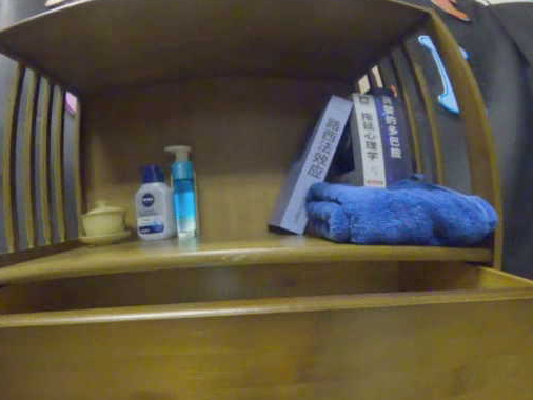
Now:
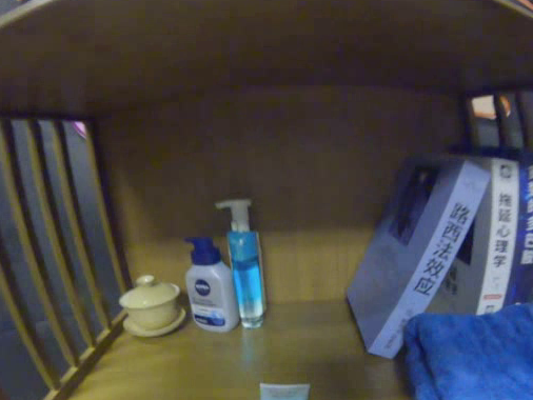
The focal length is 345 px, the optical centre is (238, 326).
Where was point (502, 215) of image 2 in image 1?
[367, 125]
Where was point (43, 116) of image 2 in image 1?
[57, 81]
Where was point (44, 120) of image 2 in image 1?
[57, 85]
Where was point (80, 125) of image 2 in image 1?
[74, 99]
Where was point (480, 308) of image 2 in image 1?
[367, 191]
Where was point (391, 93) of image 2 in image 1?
[298, 81]
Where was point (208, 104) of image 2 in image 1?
[167, 89]
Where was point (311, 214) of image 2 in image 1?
[236, 162]
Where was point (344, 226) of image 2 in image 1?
[262, 172]
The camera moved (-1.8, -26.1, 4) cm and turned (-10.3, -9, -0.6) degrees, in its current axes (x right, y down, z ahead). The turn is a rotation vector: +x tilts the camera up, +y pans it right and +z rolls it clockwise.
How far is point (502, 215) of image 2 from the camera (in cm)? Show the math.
Match in image 1: (367, 125)
Lens distortion: too large to triangulate
Depth by eye: about 24.6 cm
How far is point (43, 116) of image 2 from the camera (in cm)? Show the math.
Match in image 1: (57, 81)
Lens distortion: too large to triangulate
Depth by eye: about 28.5 cm
